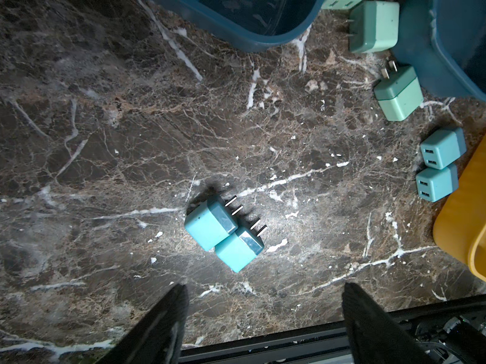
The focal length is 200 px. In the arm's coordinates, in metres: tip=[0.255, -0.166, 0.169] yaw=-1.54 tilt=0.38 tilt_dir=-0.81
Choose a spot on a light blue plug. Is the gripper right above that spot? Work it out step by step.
Light blue plug: pixel (436, 181)
Spot straight below the gripper: (226, 194)
Error right in the image ≈ 0.289 m
Error up in the image ≈ 0.002 m
Image right, in the arm's axes = (cos(yaw), sin(yaw)) = (cos(-1.54), sin(-1.54)) = (0.031, -1.000)
Image up, in the arm's axes = (-sin(yaw), cos(yaw)) = (1.000, 0.031)
Move = error right * image right + error up * image up = 0.289 * (0.031, -1.000) + 0.002 * (1.000, 0.031) = (0.011, -0.289) m
Goal = tip + move = (0.255, -0.166) + (0.011, -0.289) = (0.266, -0.455) m
Distance to move = sqrt(0.011^2 + (-0.289)^2) = 0.289 m
Lined up (within 0.02 m)? 0.289 >= 0.02, so no
